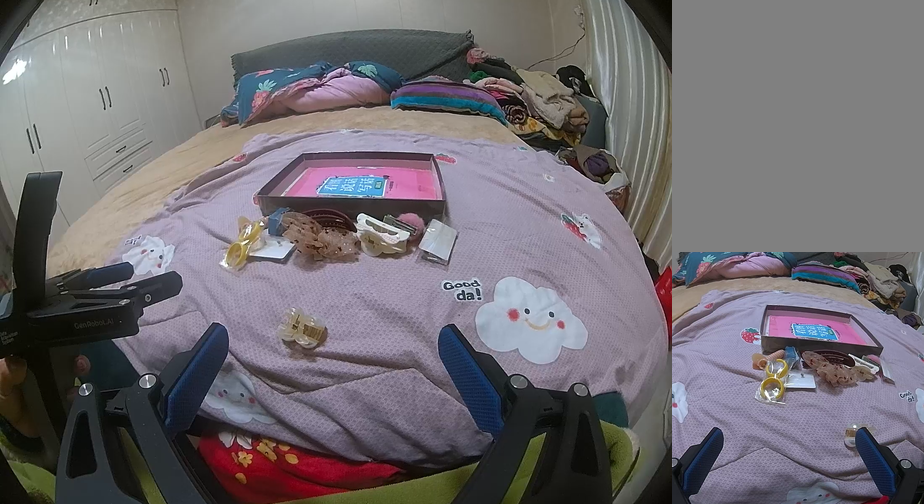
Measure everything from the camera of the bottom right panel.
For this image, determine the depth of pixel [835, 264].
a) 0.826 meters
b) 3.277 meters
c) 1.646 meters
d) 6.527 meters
c
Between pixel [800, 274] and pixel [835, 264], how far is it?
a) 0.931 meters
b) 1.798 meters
a
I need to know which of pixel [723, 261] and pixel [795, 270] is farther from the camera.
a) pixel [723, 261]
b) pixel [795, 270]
b
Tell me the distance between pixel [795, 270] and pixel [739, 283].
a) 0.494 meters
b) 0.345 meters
a
